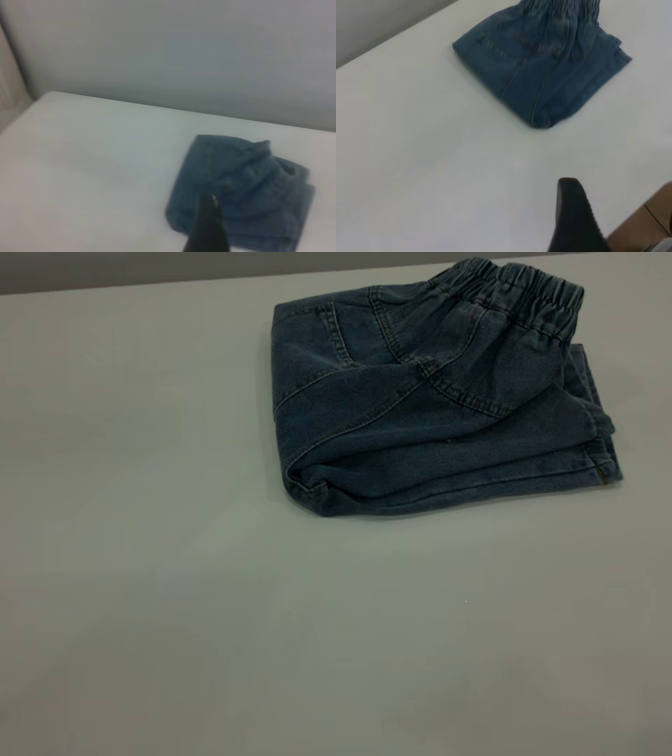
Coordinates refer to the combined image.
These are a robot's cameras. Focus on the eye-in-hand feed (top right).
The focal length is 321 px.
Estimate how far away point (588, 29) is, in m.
0.637
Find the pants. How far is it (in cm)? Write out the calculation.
Location: (541, 68)
Edge pixels: (493, 93), (598, 13)
Size in the image = √((598 − 493)² + (93 − 13)²) = 132 px
Actual size ≈ 26.0 cm
Distance = focal length × actual size ÷ size in the image = 321 × 26.0 ÷ 132 = 63.2 cm
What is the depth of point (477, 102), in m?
0.636
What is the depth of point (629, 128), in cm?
61.6
